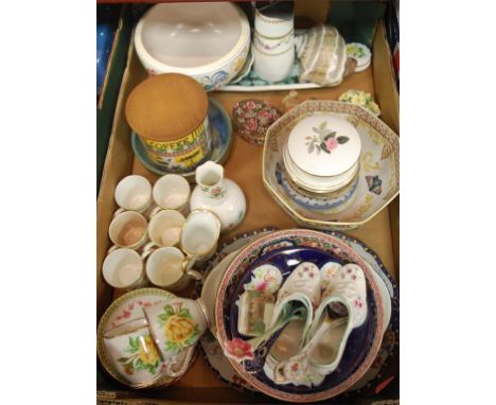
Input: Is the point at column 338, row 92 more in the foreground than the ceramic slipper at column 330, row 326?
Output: No.
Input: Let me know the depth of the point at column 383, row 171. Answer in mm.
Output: Around 1099 mm.
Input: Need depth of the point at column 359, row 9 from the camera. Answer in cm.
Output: Around 116.8 cm.
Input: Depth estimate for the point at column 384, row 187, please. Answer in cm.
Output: Around 108.8 cm.
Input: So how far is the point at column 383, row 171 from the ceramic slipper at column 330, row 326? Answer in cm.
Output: Around 31.7 cm.
